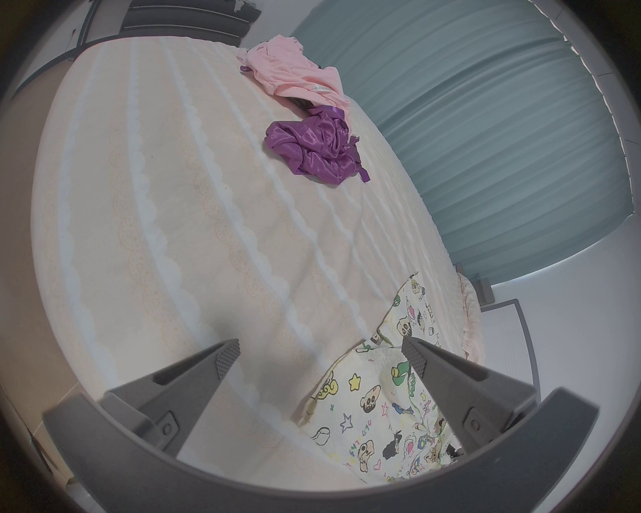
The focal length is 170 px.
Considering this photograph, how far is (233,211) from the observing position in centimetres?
16.1

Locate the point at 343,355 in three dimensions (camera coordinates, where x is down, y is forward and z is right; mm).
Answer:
(119, 188, 28)

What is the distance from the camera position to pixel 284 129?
20.4 cm

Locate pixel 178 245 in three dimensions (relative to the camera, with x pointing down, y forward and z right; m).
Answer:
(-0.008, 0.116, -0.114)

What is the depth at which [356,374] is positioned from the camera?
18.6cm

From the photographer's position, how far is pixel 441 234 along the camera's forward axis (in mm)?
1368

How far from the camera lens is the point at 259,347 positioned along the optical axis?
0.132 m

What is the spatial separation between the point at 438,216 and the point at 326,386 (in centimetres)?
162.0

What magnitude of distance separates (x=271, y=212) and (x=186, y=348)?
0.516 ft

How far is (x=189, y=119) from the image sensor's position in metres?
0.150

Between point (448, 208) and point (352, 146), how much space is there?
133.8 cm

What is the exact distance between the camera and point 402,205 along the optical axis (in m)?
0.582

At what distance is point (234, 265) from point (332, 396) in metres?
0.168

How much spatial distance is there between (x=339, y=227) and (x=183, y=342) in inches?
9.50

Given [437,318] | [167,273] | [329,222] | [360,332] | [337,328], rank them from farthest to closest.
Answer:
[437,318], [329,222], [360,332], [337,328], [167,273]

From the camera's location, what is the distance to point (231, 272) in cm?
14.0

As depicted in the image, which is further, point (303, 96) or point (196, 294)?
point (303, 96)

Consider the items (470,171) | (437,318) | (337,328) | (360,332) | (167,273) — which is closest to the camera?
(167,273)

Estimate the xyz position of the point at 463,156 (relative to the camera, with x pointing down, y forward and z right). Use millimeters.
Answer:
(-771, 973, 1106)

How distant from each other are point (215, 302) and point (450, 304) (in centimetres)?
88.3

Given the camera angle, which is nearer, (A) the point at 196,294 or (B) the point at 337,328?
(A) the point at 196,294

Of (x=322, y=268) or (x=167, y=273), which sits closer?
(x=167, y=273)

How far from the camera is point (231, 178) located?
0.558ft
